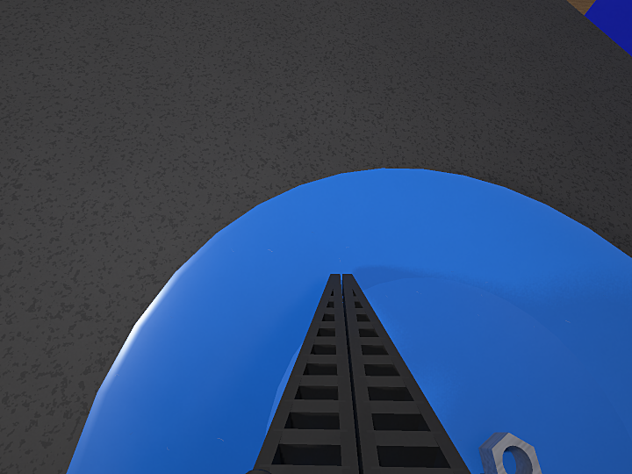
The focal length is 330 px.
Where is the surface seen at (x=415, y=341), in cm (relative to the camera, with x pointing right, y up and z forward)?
(4.2, -4.3, 13.7)

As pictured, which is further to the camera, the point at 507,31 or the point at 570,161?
the point at 507,31

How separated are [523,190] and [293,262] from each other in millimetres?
150

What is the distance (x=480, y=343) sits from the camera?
140mm

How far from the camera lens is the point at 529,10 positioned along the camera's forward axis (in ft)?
1.05

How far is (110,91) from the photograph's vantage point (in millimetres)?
191

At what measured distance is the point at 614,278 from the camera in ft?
0.50

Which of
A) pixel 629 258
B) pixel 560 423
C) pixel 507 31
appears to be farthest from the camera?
pixel 507 31

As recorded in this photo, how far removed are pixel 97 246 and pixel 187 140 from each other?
7.2 centimetres

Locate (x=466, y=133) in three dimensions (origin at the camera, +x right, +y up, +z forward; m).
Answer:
(0.098, 0.067, 0.214)

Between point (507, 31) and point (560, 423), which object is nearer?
point (560, 423)

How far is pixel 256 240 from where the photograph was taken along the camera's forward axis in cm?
13.6

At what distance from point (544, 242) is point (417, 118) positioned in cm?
10.7

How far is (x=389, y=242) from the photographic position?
153 mm

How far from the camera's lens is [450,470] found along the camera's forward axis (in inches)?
2.42

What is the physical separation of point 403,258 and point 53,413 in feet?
0.48

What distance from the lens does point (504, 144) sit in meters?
0.21
